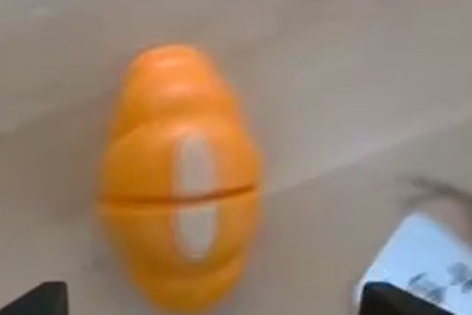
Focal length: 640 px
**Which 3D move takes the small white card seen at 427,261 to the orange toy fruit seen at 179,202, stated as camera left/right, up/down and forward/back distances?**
left: 7.9 cm; up: 1.8 cm; back: 4.4 cm

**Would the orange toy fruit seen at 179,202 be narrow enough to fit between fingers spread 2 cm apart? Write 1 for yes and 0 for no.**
0

